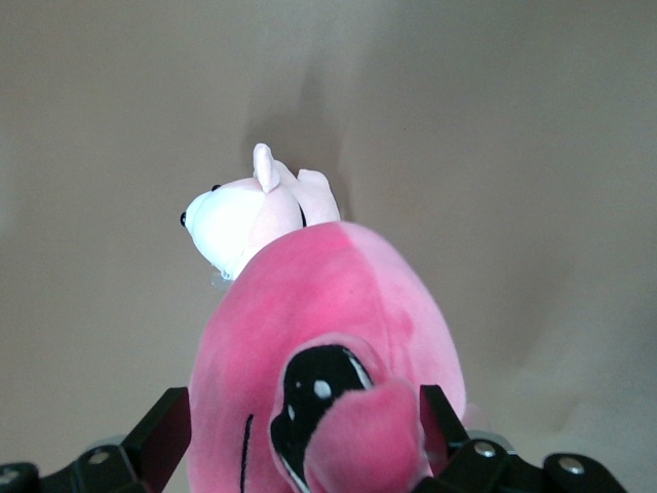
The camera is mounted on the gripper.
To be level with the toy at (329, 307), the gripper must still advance 0.007 meters.
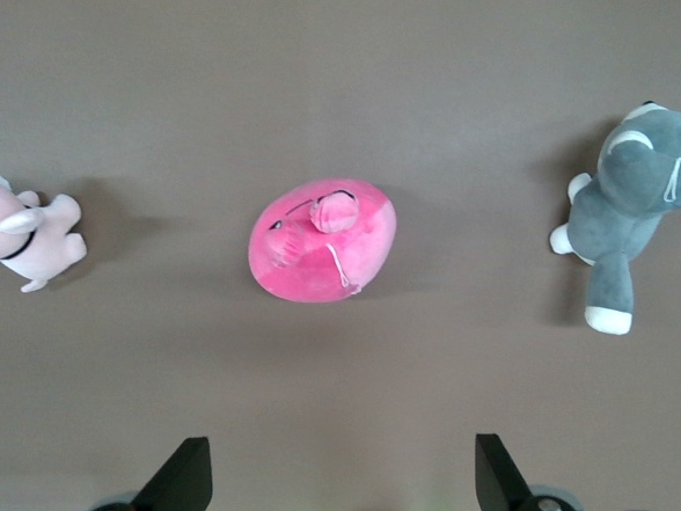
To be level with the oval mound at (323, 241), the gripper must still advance 0.330 meters.
